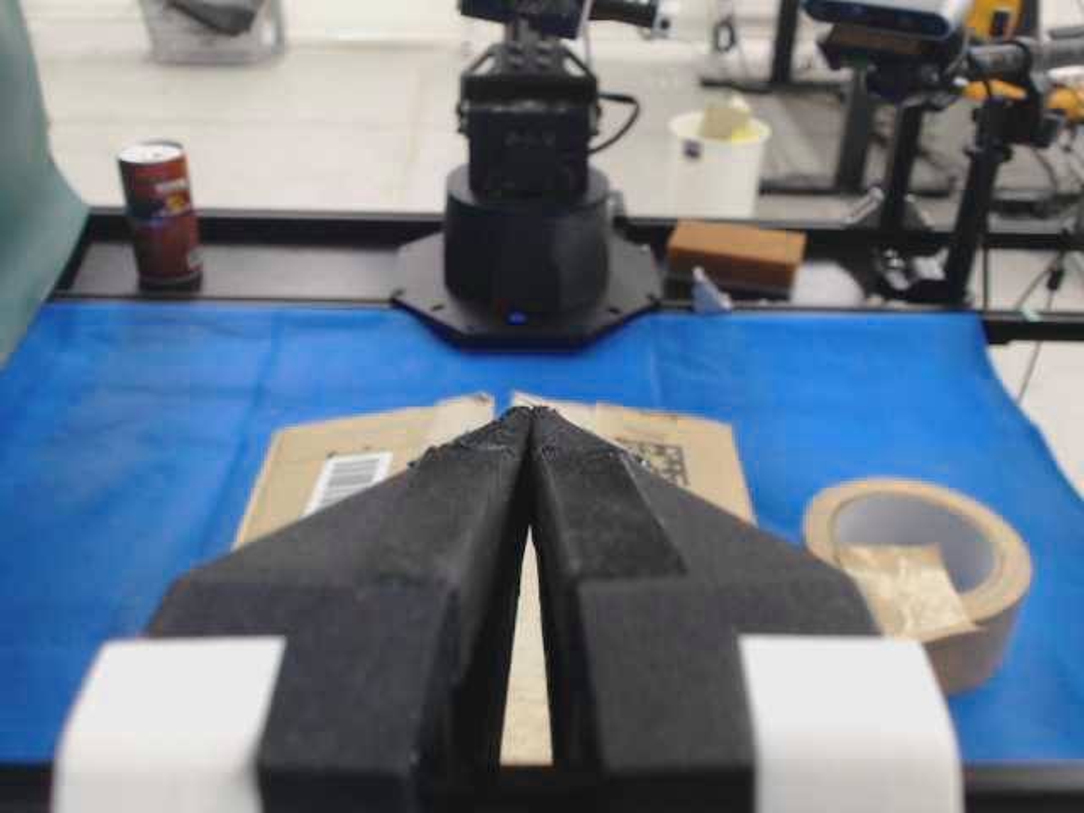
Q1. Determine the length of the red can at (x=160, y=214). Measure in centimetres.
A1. That's around 11.7 centimetres.

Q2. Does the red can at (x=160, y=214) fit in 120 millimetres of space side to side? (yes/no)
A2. Yes

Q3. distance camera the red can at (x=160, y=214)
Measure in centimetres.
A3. The red can at (x=160, y=214) sits about 84.3 centimetres away.

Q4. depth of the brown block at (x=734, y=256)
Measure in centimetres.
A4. It's about 86.2 centimetres away.

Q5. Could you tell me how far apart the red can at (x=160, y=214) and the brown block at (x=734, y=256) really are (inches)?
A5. About 17.9 inches, straight-line.

